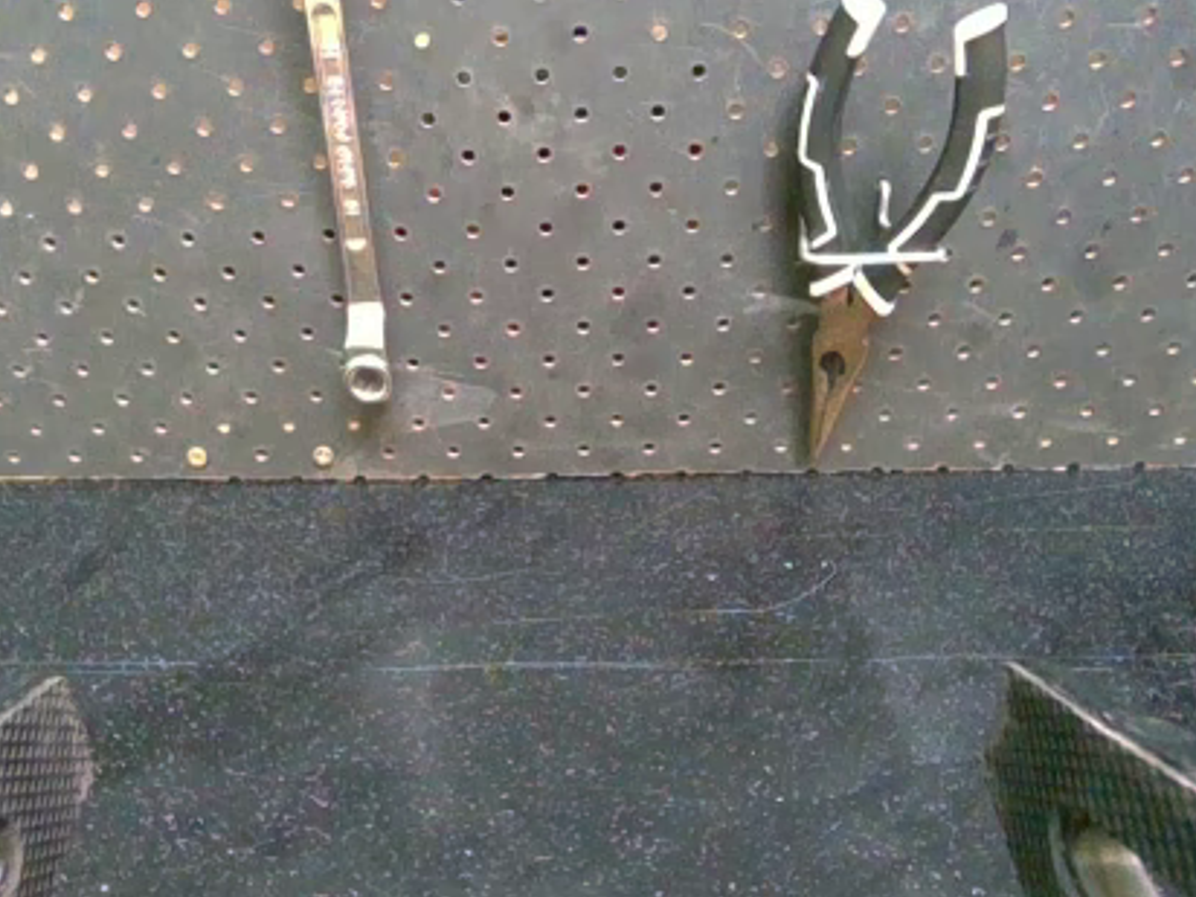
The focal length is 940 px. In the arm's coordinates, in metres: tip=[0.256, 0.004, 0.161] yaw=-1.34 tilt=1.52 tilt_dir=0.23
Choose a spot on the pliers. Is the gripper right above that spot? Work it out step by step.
Pliers: pixel (828, 137)
Going straight down, the gripper lands: below the picture
Offset right in the picture ≈ 0.085 m
Offset up in the picture ≈ 0.235 m
Picture right, in the arm's axes = (cos(yaw), sin(yaw)) = (cos(-1.34), sin(-1.34)) = (0.229, -0.973)
Picture up, in the arm's axes = (-sin(yaw), cos(yaw)) = (0.973, 0.229)
Move = offset right × picture right + offset up × picture up = 0.085 × (0.229, -0.973) + 0.235 × (0.973, 0.229) = (0.248, -0.029) m
Goal = tip + move = (0.256, 0.004) + (0.248, -0.029) = (0.504, -0.025) m
Length of the move = √(0.248² + (-0.029)²) = 0.250 m
Lined up (within 0.02 m)? 0.250 ≥ 0.02, so no
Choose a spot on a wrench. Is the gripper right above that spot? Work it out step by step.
Wrench: pixel (341, 134)
Going straight down, the gripper lands: below the picture
Offset right in the picture ≈ -0.072 m
Offset up in the picture ≈ 0.238 m
Picture right, in the arm's axes = (cos(yaw), sin(yaw)) = (cos(-1.34), sin(-1.34)) = (0.229, -0.973)
Picture up, in the arm's axes = (-sin(yaw), cos(yaw)) = (0.973, 0.229)
Move = offset right × picture right + offset up × picture up = -0.072 × (0.229, -0.973) + 0.238 × (0.973, 0.229) = (0.215, 0.125) m
Goal = tip + move = (0.256, 0.004) + (0.215, 0.125) = (0.471, 0.129) m
Length of the move = √(0.215² + 0.125²) = 0.249 m
Lined up (within 0.02 m)? 0.249 ≥ 0.02, so no
